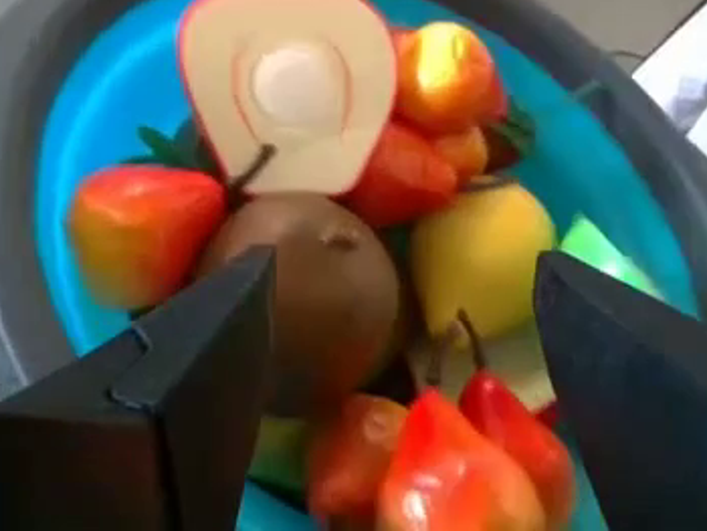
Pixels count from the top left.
Q: the brown kiwi located at 310,279 less than 20 millimeters from the end effector fingertips
A: no
Q: Would the yellow lemon located at 491,249 remain out ahead of the end effector after it moves 40 millimeters forward?
A: yes
Q: need to line the fingers up with the yellow lemon located at 491,249, which way, left or right?
A: right
